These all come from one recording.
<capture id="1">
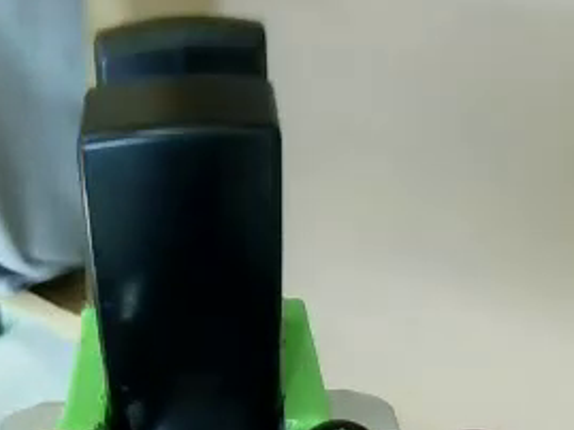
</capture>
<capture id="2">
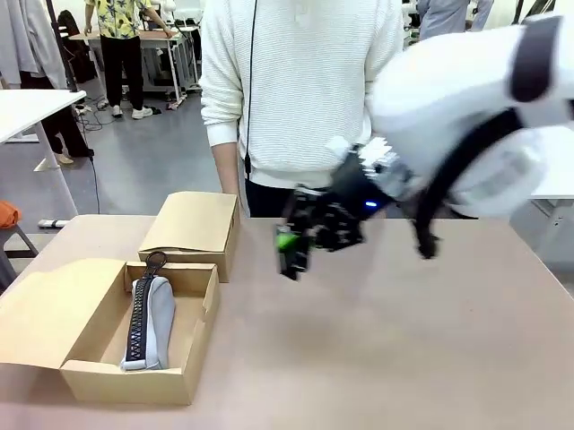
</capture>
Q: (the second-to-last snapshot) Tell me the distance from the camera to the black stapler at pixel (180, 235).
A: About 10.4 cm.
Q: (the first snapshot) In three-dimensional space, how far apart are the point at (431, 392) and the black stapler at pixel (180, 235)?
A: The distance is about 30.3 cm.
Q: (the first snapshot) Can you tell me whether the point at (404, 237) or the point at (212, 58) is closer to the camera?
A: the point at (212, 58)
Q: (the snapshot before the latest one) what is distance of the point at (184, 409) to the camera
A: It's 11.6 cm away.
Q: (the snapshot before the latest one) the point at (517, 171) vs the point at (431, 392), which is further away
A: Farther: the point at (431, 392)
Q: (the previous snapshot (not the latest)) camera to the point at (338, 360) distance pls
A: Its depth is about 40.6 cm.
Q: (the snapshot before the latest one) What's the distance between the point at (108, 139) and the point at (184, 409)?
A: Around 4.4 cm.
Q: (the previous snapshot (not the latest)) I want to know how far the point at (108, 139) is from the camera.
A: 9.8 cm, roughly.
